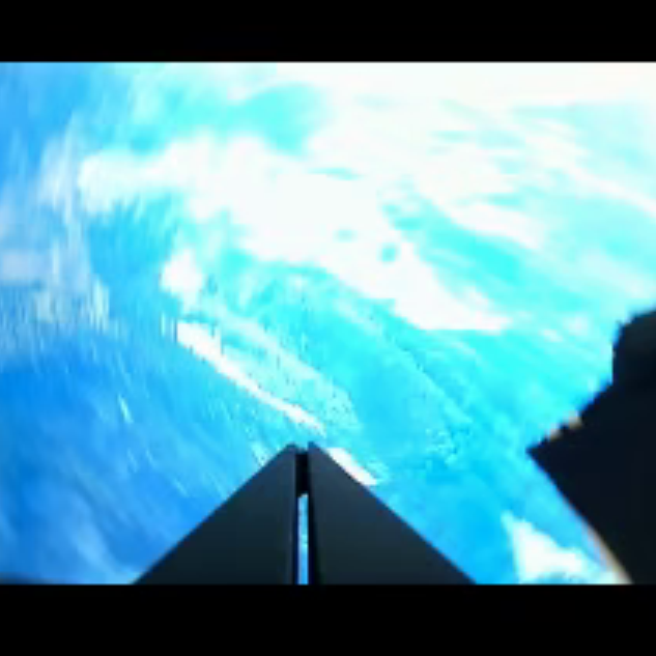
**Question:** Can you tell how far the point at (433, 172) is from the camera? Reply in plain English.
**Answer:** The range from the camera to the point at (433, 172) is 0.633 m.

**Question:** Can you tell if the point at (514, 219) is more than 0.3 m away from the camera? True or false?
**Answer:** true

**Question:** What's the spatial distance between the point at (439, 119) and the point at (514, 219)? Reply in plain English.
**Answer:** The segment joining the point at (439, 119) and the point at (514, 219) has a length of 0.109 m.

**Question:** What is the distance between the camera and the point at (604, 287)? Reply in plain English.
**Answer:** The point at (604, 287) lies at roughly 0.603 m from the camera.

